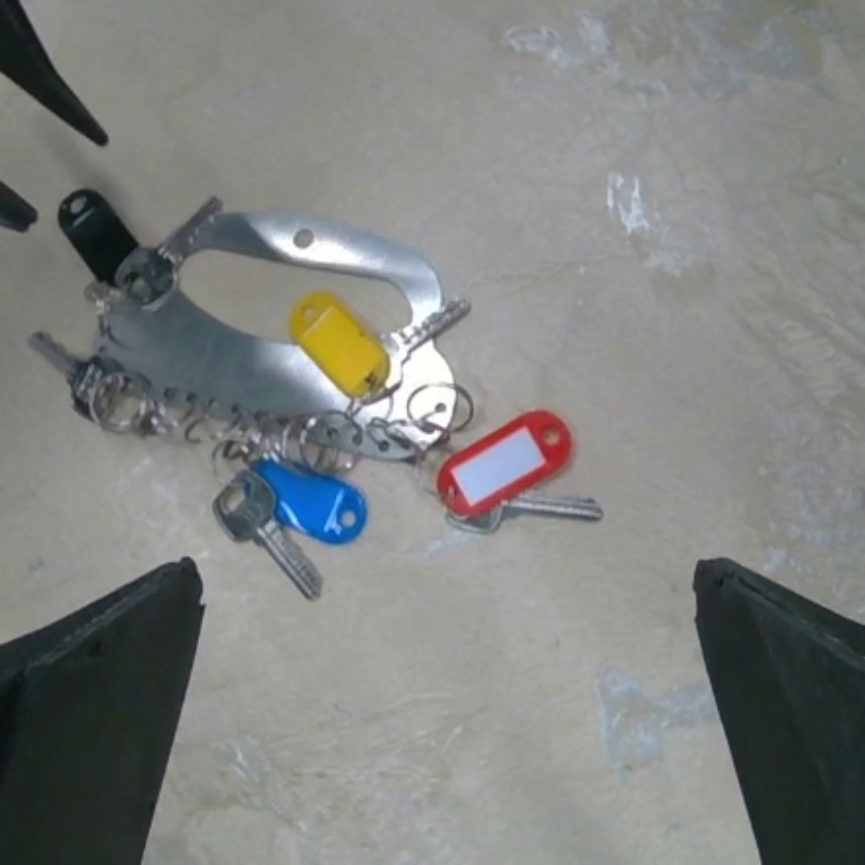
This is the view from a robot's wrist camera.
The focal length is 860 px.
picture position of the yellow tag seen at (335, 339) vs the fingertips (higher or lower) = higher
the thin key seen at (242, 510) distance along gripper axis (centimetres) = 10.2
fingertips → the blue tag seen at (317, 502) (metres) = 0.160
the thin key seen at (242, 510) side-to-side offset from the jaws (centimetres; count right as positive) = -7.6
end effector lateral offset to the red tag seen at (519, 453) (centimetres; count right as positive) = 2.3
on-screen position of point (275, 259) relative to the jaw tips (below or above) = above
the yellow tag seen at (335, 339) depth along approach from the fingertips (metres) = 0.149
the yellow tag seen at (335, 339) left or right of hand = left
